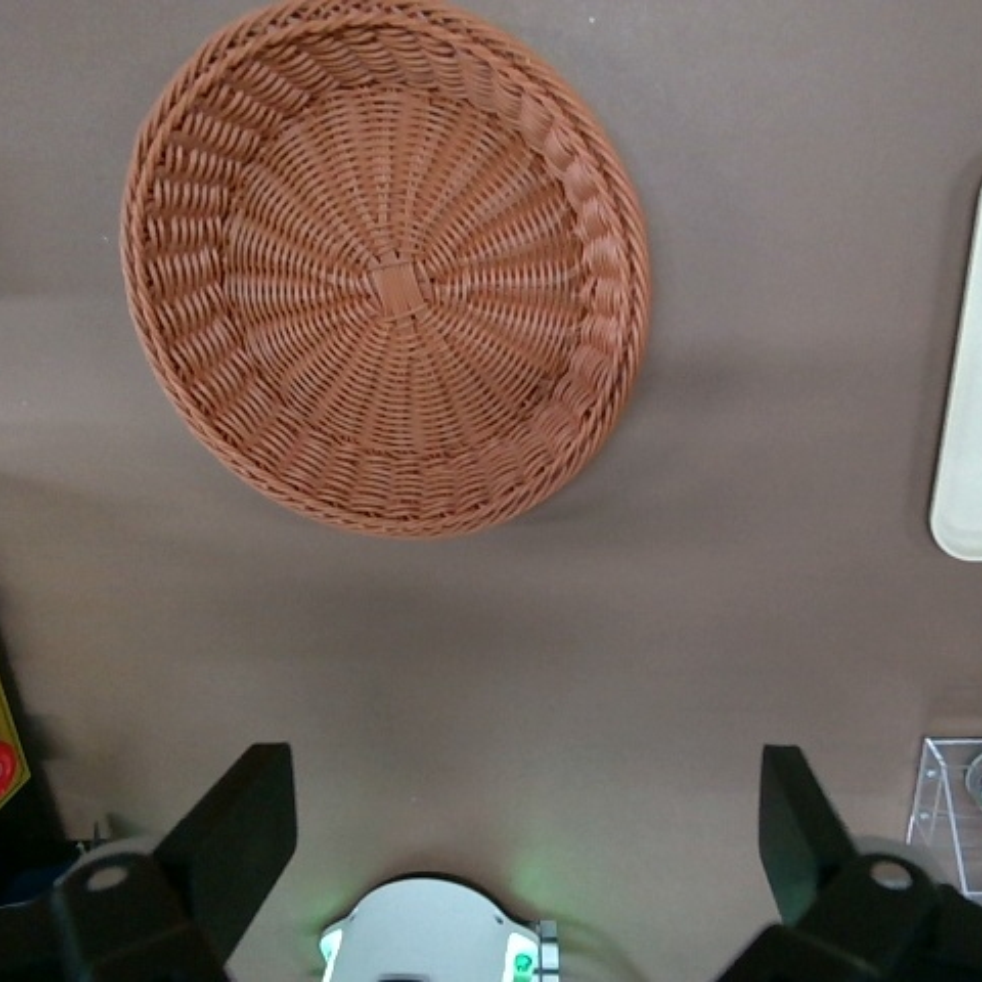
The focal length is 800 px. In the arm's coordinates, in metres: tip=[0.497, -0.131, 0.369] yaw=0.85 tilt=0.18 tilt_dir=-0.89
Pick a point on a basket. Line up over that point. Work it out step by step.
Basket: pixel (389, 275)
Spot straight below the gripper: (585, 406)
Gap right in the picture ≈ -0.117 m
Gap up in the picture ≈ 0.073 m
Picture right, in the arm's axes = (cos(yaw), sin(yaw)) = (cos(0.85), sin(0.85)) = (0.660, 0.751)
Picture up, in the arm's axes = (-sin(yaw), cos(yaw)) = (-0.751, 0.660)
Move = gap right × picture right + gap up × picture up = -0.117 × (0.660, 0.751) + 0.073 × (-0.751, 0.660) = (-0.132, -0.040) m
Goal = tip + move = (0.497, -0.131) + (-0.132, -0.040) = (0.365, -0.171) m
Length of the move = √((-0.132)² + (-0.040)²) = 0.138 m
Lined up before moving (within 0.02 m)? 0.138 ≥ 0.02, so no
